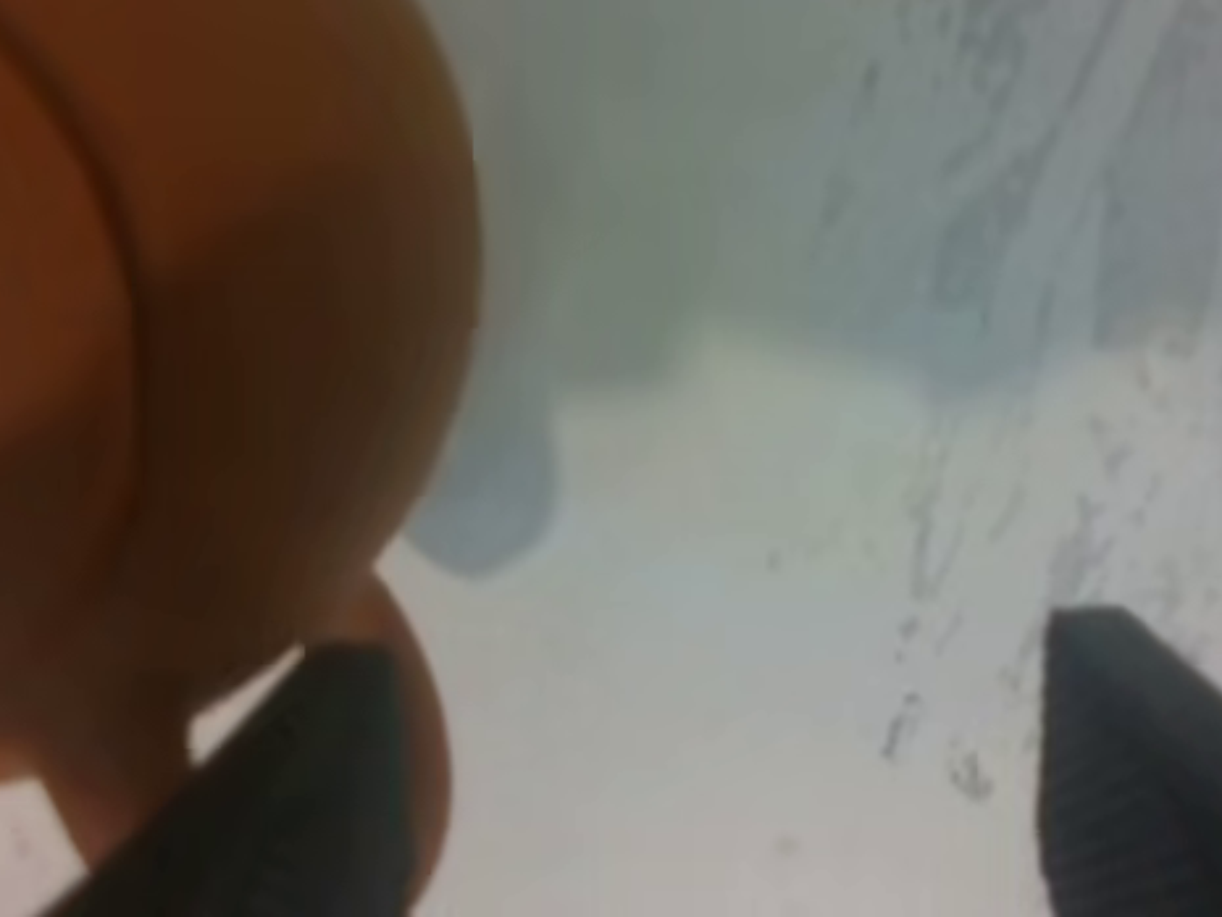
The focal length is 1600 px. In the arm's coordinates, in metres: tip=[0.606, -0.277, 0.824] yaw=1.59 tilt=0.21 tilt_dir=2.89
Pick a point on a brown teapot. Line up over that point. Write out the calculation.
Brown teapot: pixel (143, 208)
Where the gripper would land: (618, 448)
Error right in the picture ≈ -0.036 m
Error up in the picture ≈ 0.036 m
Picture right, in the arm's axes = (cos(yaw), sin(yaw)) = (cos(1.59), sin(1.59)) = (-0.019, 1.000)
Picture up, in the arm's axes = (-sin(yaw), cos(yaw)) = (-1.000, -0.019)
Move = error right × picture right + error up × picture up = -0.036 × (-0.019, 1.000) + 0.036 × (-1.000, -0.019) = (-0.035, -0.037) m
New position = tip + move = (0.606, -0.277) + (-0.035, -0.037) = (0.571, -0.314) m
Distance to move = √((-0.035)² + (-0.037)²) = 0.051 m
Already lined up (within 0.02 m)? 0.051 ≥ 0.02, so no
